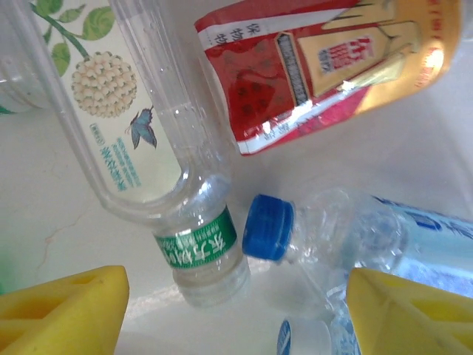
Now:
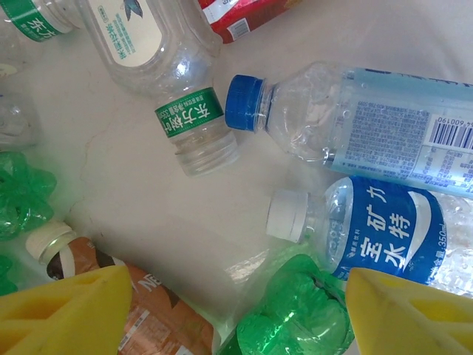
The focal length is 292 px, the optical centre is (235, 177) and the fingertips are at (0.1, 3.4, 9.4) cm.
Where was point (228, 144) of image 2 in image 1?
[241, 273]
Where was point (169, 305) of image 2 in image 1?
out of view
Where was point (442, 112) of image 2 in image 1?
out of view
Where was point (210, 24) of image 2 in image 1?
[241, 152]
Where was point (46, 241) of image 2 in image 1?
out of view
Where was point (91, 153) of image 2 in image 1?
[52, 249]
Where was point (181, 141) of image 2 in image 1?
[187, 273]
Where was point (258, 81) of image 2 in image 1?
[285, 205]
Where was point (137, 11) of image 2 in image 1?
[148, 139]
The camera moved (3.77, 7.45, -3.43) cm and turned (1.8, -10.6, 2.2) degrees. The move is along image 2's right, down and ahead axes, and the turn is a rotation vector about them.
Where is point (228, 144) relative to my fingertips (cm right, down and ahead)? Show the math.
In image 1: (241, 273)
Lens distortion: small
With the camera's turn undone = (241, 273) rotated by (-1.8, 10.6, -2.2) degrees = (300, 284)
Parallax in y = 284 - 144 = 140 px
Pixels from centre = 284 - 177 = 107 px
Depth = (focal length * move down - pixels from centre * move ahead) / parallax = (292 * 7.45 - 107 * (-3.43)) / 140 = (2175.4 - (-367.01)) / 140 = 2542.41 / 140 = 18.2 cm
Right of the camera = (x - centre x) * depth / focal length = (228 - 235) * 18.2 / 292 = -0.4 cm
Down from the camera = (y - centre y) * depth / focal length = (144 - 177) * 18.2 / 292 = -2.1 cm
Offset = (right, down, depth) - fingertips = (-0.4, -2.1, 18.2) - (0.1, 3.4, 9.4) = (-0.5, -5.5, 8.8) cm
Is that point where the fingertips would close? no
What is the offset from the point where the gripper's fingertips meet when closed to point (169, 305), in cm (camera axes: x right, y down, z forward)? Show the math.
In image 1: out of view, so can't triangulate
Estimated depth ≈ 20.4 cm
Right of the camera = (x - centre x) * depth / focal length = (169 - 235) * 20.4 / 292 = -4.6 cm
Down from the camera = (y - centre y) * depth / focal length = (305 - 177) * 20.4 / 292 = 8.9 cm
Offset = (right, down, depth) - fingertips = (-4.6, 8.9, 20.4) - (0.1, 3.4, 9.4) = (-4.7, 5.5, 11.0) cm
Is that point where the fingertips would close? no
